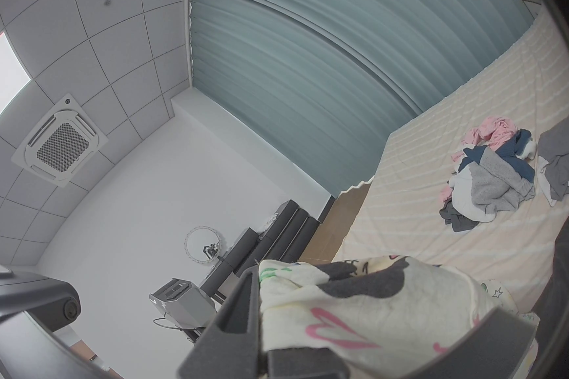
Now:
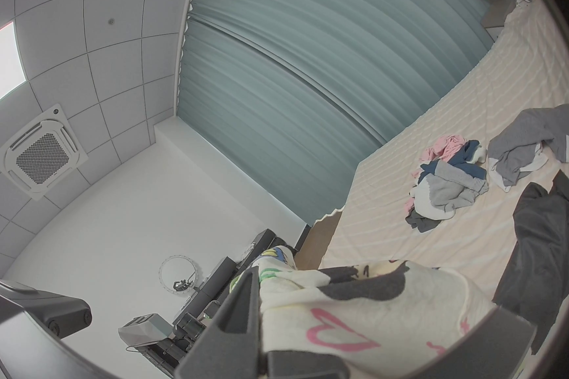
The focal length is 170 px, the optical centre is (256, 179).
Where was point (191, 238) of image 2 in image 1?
[214, 209]
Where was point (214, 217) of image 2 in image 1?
[237, 187]
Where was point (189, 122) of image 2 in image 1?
[206, 92]
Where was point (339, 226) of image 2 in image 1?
[365, 205]
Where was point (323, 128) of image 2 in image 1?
[351, 93]
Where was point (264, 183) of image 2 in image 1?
[287, 152]
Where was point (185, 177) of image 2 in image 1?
[207, 149]
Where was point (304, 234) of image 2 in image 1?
[328, 205]
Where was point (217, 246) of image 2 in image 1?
[241, 215]
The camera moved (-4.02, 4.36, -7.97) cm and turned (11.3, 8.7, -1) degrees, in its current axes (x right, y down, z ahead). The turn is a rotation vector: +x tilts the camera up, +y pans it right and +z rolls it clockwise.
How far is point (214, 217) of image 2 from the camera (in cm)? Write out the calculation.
Same point in image 1: (237, 187)
Lens distortion: small
Without the rotation = (237, 187) rotated by (-11.3, -8.7, 1) degrees = (209, 222)
Disparity in x = 209 - 214 = -5 px, too small to triangulate
Estimated depth ≈ 246.1 cm
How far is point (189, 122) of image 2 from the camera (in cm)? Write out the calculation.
Same point in image 1: (206, 92)
Lens distortion: too large to triangulate
Estimated depth ≈ 263.5 cm
